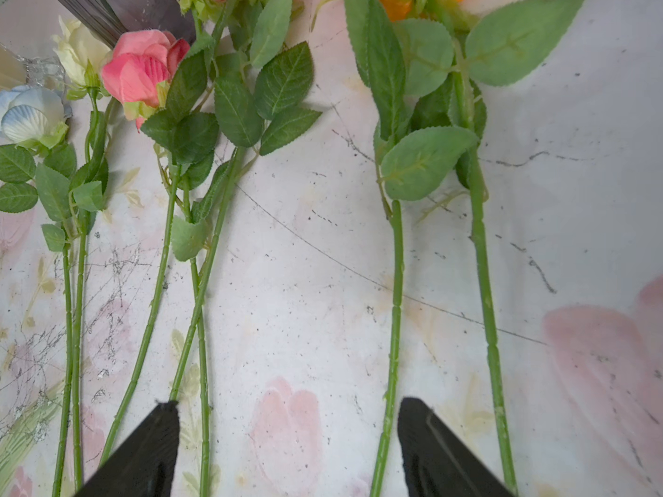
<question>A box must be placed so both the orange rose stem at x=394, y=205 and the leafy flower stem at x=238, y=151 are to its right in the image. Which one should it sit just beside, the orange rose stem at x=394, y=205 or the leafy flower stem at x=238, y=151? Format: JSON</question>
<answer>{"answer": "the leafy flower stem"}</answer>
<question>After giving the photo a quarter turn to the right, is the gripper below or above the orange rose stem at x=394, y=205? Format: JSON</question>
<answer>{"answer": "above"}</answer>
